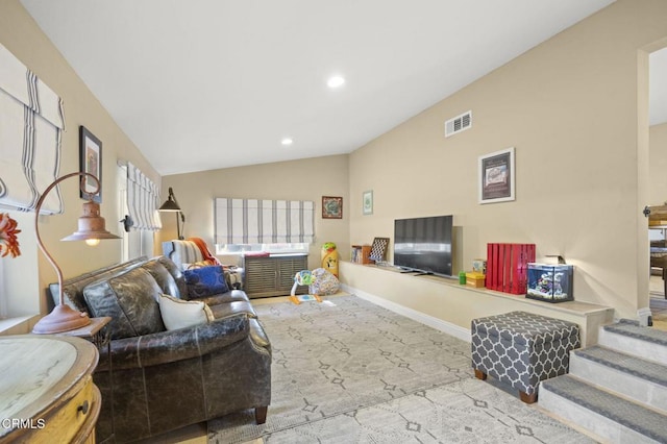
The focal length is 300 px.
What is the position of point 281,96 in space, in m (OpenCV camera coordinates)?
(-0.49, -1.18, 2.84)

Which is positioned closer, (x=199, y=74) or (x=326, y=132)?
(x=199, y=74)

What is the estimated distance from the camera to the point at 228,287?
3756 millimetres

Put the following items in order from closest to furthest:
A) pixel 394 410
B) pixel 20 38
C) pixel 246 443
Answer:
1. pixel 20 38
2. pixel 246 443
3. pixel 394 410

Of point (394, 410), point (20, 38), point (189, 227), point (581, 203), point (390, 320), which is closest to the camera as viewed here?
point (20, 38)

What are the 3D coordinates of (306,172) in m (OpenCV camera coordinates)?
(-0.53, -0.99, 6.07)

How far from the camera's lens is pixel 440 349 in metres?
2.97

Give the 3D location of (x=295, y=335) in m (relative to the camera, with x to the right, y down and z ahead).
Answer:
(-0.43, 1.29, 3.45)

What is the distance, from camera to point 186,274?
3.46 m

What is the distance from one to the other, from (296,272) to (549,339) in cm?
414

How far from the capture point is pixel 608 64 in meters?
2.33

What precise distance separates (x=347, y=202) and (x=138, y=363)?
5.14 m

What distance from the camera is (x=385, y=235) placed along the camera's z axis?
5.17 m

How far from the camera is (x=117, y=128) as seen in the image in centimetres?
282

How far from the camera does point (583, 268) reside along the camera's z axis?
97.7 inches

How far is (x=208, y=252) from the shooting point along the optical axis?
4812 mm

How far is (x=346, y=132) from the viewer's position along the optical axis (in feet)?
15.7

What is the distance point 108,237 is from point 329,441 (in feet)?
5.26

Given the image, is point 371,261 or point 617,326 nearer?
point 617,326

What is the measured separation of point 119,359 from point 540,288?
3.04m

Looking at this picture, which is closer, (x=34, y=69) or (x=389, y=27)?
(x=34, y=69)

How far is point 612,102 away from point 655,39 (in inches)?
16.8

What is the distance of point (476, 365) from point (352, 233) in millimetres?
4064
